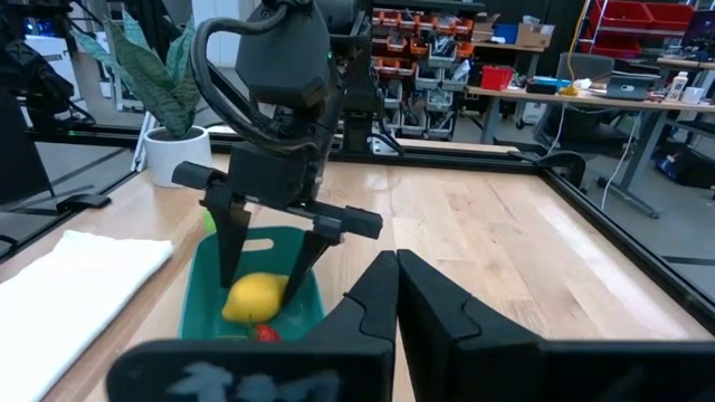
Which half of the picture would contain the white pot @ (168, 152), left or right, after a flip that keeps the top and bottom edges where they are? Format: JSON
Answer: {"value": "right"}
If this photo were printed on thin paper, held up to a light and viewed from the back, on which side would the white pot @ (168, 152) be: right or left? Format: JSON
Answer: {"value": "right"}
